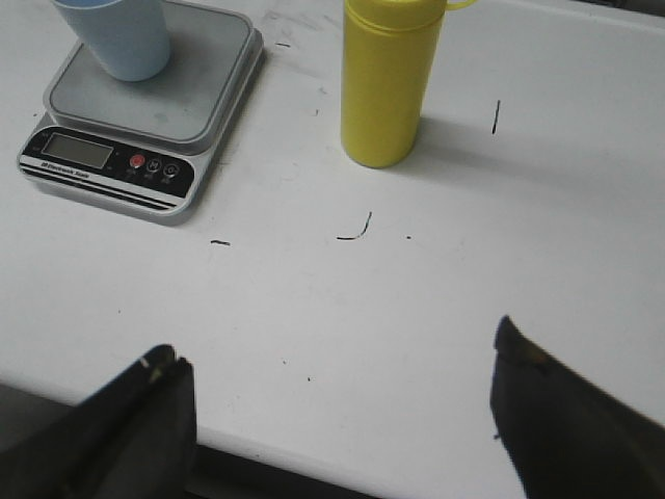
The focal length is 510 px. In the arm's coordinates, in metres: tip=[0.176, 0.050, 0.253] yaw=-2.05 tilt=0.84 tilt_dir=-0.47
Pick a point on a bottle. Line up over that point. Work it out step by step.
Bottle: at (391, 35)
Going straight down, the gripper lands at: (348, 463)
Offset right in the image ~ 0.032 m
Offset up in the image ~ 0.221 m
Image right, in the arm's axes = (cos(yaw), sin(yaw)) = (cos(-2.05), sin(-2.05)) = (-0.461, -0.887)
Image up, in the arm's axes = (-sin(yaw), cos(yaw)) = (0.887, -0.461)
Move = offset right * image right + offset up * image up = 0.032 * (-0.461, -0.887) + 0.221 * (0.887, -0.461) = (0.181, -0.130) m
Goal = tip + move = (0.176, 0.050) + (0.181, -0.130) = (0.357, -0.080) m
Distance to move = sqrt(0.181**2 + (-0.130)**2) = 0.223 m
Lined up before the move (within 0.02 m)? 0.223 >= 0.02, so no
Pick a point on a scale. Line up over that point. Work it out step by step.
Scale: at (121, 146)
Going straight down, the gripper lands at: (348, 463)
Offset right in the image ~ -0.176 m
Offset up in the image ~ 0.234 m
Image right, in the arm's axes = (cos(yaw), sin(yaw)) = (cos(-2.05), sin(-2.05)) = (-0.461, -0.887)
Image up, in the arm's axes = (-sin(yaw), cos(yaw)) = (0.887, -0.461)
Move = offset right * image right + offset up * image up = -0.176 * (-0.461, -0.887) + 0.234 * (0.887, -0.461) = (0.289, 0.048) m
Goal = tip + move = (0.176, 0.050) + (0.289, 0.048) = (0.465, 0.098) m
Distance to move = sqrt(0.289**2 + 0.048**2) = 0.293 m
Lined up before the move (within 0.02 m)? 0.293 >= 0.02, so no
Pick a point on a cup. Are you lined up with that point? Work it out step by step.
Cup: at (123, 31)
Going straight down, the gripper lands at: (348, 463)
Offset right in the image ~ -0.152 m
Offset up in the image ~ 0.276 m
Image right, in the arm's axes = (cos(yaw), sin(yaw)) = (cos(-2.05), sin(-2.05)) = (-0.461, -0.887)
Image up, in the arm's axes = (-sin(yaw), cos(yaw)) = (0.887, -0.461)
Move = offset right * image right + offset up * image up = -0.152 * (-0.461, -0.887) + 0.276 * (0.887, -0.461) = (0.315, 0.008) m
Goal = tip + move = (0.176, 0.050) + (0.315, 0.008) = (0.491, 0.058) m
Distance to move = sqrt(0.315**2 + 0.008**2) = 0.315 m
Lined up (within 0.02 m)? 0.315 >= 0.02, so no
